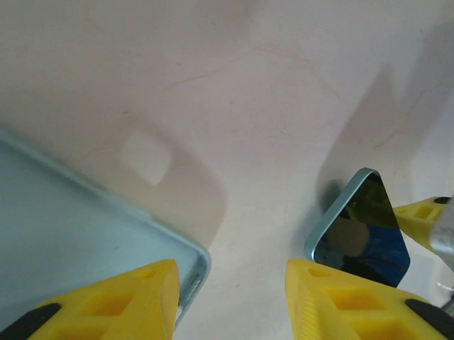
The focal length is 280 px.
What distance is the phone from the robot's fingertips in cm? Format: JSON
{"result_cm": 13.1}
